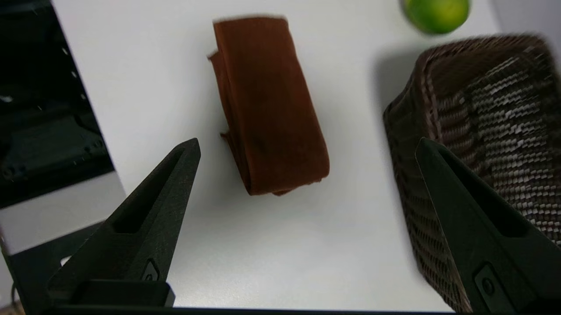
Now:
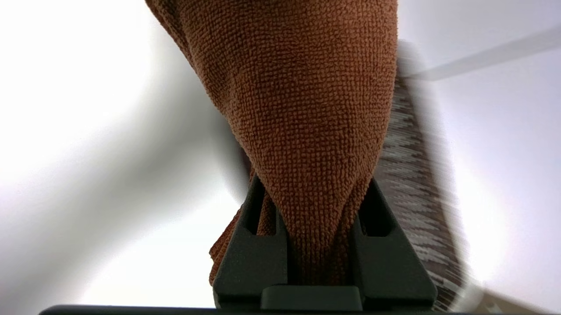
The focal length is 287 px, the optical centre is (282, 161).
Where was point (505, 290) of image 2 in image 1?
out of view
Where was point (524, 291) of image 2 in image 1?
out of view
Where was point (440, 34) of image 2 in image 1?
out of view
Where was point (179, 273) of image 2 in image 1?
[327, 213]
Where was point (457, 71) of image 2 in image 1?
out of view
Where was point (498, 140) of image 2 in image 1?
out of view
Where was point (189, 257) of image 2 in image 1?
[336, 202]
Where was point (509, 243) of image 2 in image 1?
out of view
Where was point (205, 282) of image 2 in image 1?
[344, 227]
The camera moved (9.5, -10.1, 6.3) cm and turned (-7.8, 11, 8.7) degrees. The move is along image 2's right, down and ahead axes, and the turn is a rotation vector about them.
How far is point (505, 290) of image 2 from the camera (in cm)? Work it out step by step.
In image 1: out of view, so can't triangulate
Depth by eye ≈ 48.3 cm
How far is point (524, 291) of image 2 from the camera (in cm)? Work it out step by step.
In image 1: out of view, so can't triangulate
Depth by eye ≈ 45.6 cm
